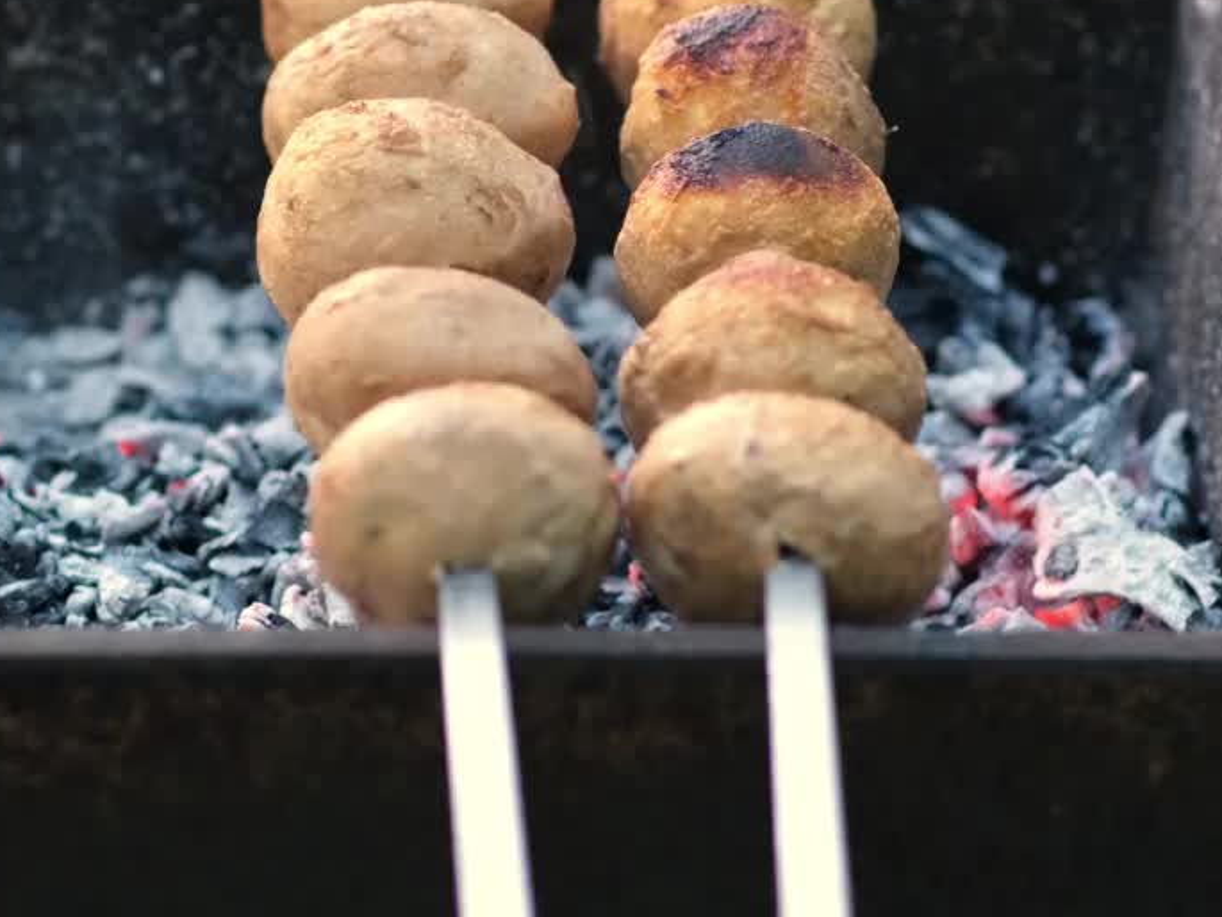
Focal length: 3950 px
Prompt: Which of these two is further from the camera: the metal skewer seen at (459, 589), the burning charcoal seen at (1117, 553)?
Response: burning charcoal

